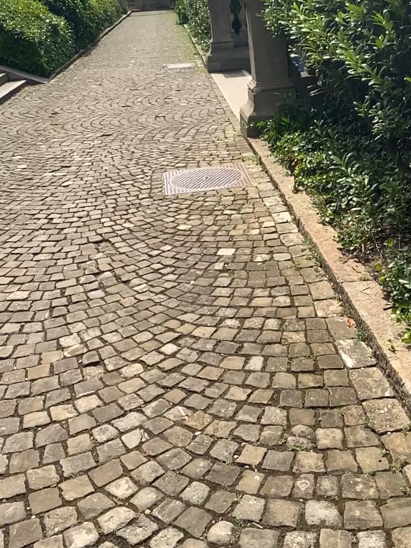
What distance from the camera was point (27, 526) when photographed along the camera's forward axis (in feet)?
6.49

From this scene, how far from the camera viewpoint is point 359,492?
1952 millimetres

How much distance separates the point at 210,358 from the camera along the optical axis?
2.73 m

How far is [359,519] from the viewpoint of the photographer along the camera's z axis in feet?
6.09

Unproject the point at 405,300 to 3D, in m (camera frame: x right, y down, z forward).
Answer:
(0.81, 0.11, 2.66)

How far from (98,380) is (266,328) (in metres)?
0.75

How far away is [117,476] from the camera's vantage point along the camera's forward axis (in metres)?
2.13

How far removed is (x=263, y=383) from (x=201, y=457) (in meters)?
0.45

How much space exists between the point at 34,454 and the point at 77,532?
0.41 meters

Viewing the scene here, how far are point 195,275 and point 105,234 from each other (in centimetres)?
97

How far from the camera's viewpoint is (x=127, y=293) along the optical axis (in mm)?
3362

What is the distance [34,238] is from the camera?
170 inches

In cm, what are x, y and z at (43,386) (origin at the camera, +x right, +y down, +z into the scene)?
(-63, 43, 264)

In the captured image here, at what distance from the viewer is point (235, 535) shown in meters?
1.87

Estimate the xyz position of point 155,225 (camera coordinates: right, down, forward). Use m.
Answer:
(-0.33, -0.31, 4.30)

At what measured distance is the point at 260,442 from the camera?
2.21m
